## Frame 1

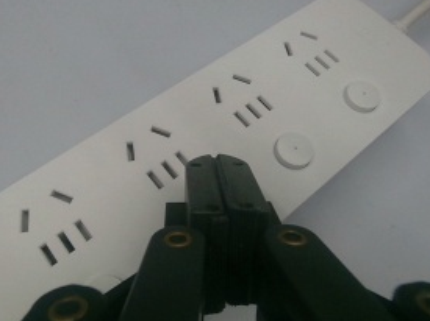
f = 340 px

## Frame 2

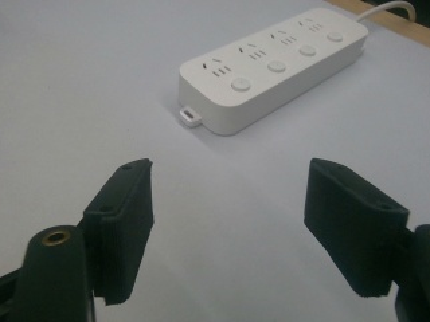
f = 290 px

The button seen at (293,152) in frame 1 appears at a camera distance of 5.1 inches.
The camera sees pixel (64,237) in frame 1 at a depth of 4.1 inches.
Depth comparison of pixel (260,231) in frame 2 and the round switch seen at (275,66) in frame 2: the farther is the round switch seen at (275,66) in frame 2.
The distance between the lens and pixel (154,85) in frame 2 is 10.6 inches.
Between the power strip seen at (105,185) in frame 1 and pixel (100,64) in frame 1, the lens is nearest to the power strip seen at (105,185) in frame 1.
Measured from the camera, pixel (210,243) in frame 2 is 7.1 inches away.
